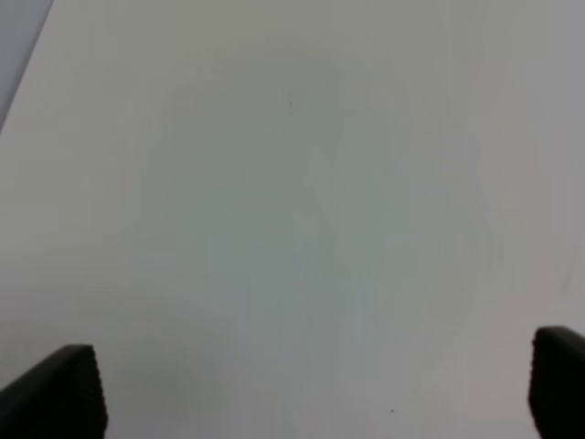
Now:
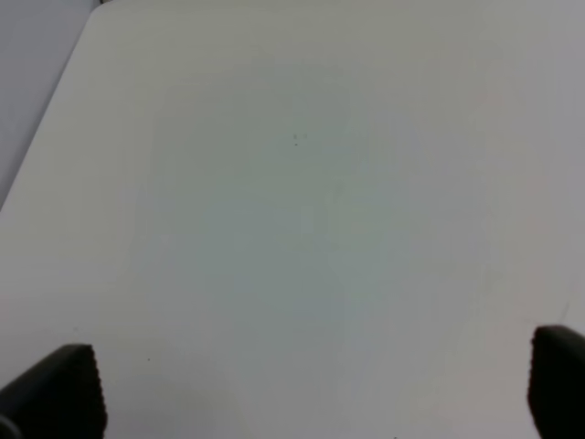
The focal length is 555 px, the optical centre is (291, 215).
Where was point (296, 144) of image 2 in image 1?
[291, 105]
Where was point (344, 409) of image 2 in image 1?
[340, 381]
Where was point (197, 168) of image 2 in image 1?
[188, 131]
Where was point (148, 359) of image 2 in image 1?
[140, 332]
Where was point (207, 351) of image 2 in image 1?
[201, 323]
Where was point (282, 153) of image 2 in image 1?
[277, 114]
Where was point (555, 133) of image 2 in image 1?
[562, 93]
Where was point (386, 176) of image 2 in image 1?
[385, 140]
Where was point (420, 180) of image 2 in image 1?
[421, 143]
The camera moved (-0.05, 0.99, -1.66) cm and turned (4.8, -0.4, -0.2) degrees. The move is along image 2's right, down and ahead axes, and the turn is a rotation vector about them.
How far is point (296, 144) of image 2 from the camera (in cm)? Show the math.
Same point in image 1: (291, 105)
Lens distortion: small
Corrected for the turn = (291, 105) rotated by (-4.8, 0.4, 0.2) degrees = (295, 153)
Parallax in y = 153 - 144 = 9 px, too small to triangulate
Estimated depth ~ 49.7 cm
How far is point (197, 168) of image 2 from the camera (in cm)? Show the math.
Same point in image 1: (188, 131)
Lens distortion: small
Corrected for the turn = (188, 131) rotated by (-4.8, 0.4, 0.2) degrees = (193, 178)
Parallax in y = 178 - 168 = 10 px
Pixels from centre = 178 - 215 = -37 px
Depth = (focal length * move down - pixels from centre * move ahead) / parallax = (555 * 0.99 - (-37) * (-1.66)) / 10 = (549.45 - 61.42) / 10 = 488.03 / 10 = 48.8 cm
